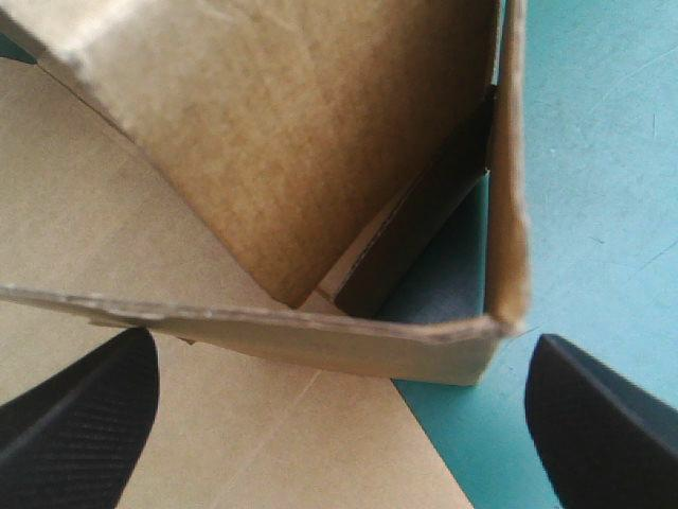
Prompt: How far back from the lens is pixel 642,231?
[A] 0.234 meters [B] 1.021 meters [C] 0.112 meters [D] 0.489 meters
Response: [A]

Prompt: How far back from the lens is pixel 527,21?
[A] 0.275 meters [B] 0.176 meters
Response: [A]

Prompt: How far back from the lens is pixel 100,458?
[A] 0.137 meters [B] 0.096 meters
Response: [B]

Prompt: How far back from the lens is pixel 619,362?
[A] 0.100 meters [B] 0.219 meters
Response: [B]

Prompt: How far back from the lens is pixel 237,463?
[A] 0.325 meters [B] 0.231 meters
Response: [B]

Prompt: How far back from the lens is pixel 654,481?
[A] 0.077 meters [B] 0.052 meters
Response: [A]

